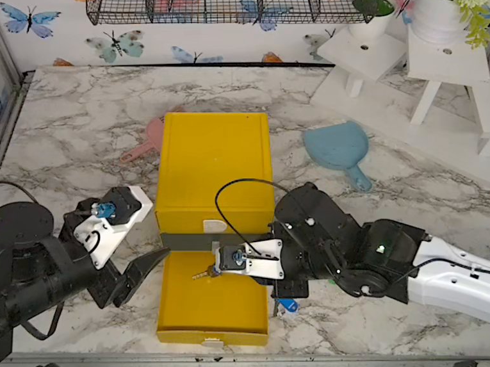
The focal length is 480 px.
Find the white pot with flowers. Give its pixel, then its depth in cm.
(451, 2), 86.7 cm
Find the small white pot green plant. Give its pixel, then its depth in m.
(374, 13), 1.028 m
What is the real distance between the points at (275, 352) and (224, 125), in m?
0.398
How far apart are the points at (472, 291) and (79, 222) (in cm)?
42.0
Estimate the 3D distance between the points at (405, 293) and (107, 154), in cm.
73.2
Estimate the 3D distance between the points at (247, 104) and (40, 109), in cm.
50.6
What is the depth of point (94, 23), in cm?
96.2
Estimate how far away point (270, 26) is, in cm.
120.7
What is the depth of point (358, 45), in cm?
107.2
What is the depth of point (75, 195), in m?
1.017
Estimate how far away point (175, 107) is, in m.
1.170
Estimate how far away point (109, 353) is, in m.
0.825
